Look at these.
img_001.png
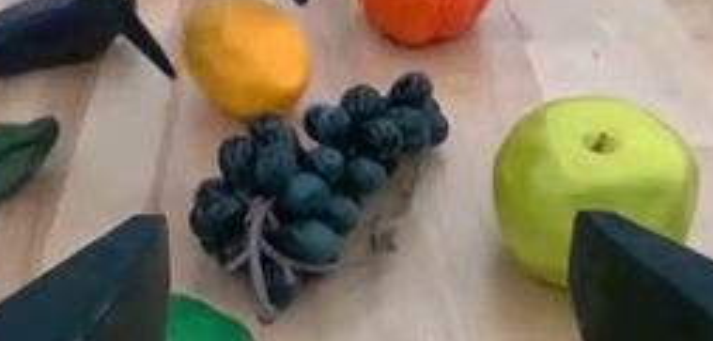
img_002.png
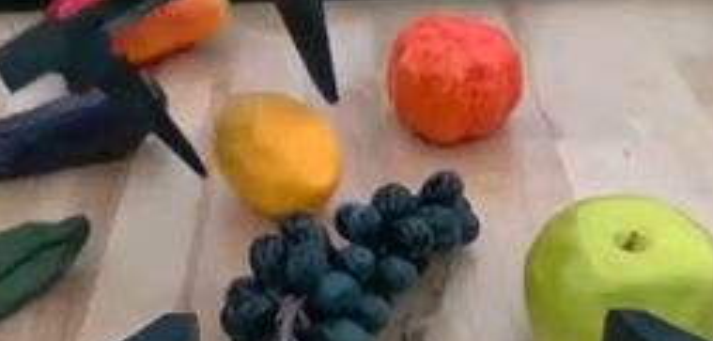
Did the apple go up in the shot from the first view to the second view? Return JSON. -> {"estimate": "no"}
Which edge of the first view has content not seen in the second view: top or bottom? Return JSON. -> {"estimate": "bottom"}
